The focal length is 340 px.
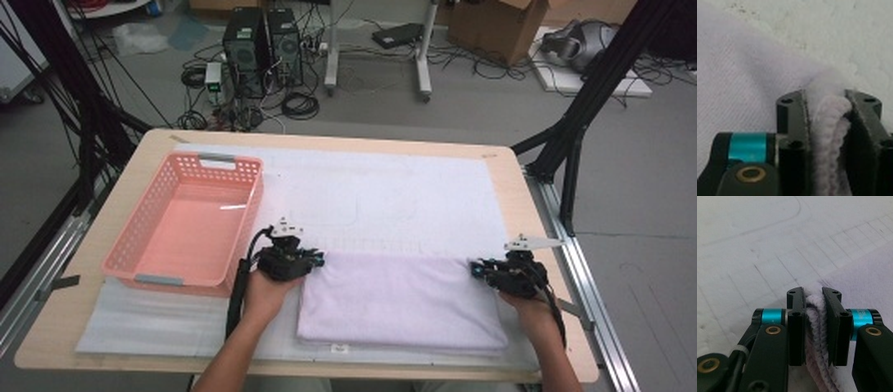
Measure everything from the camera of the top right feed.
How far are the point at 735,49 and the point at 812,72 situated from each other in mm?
32

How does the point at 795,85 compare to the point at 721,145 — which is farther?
the point at 795,85

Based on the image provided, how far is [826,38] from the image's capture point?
0.14 metres

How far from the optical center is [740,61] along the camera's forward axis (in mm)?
124

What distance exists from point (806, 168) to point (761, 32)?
0.08 m

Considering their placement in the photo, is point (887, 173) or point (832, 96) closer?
point (887, 173)

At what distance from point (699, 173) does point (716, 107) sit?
0.90 inches

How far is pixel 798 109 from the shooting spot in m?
0.09

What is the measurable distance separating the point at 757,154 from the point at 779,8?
9.1 cm

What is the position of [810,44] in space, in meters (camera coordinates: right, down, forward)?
(0.006, -0.022, 0.141)

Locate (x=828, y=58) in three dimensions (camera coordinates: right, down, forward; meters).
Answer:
(0.013, -0.016, 0.136)

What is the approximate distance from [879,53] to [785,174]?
7.8 centimetres

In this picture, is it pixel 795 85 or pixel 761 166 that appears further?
pixel 795 85

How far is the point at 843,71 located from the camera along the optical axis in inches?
5.23

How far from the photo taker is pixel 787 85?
11.3 centimetres

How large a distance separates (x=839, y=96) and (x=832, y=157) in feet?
0.06

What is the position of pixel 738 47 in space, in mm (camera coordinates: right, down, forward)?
(-21, -19, 128)

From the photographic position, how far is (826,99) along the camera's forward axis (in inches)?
3.94

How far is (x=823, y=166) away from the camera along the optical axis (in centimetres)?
9.0

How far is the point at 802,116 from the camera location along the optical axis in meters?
0.09

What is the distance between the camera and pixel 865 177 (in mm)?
80
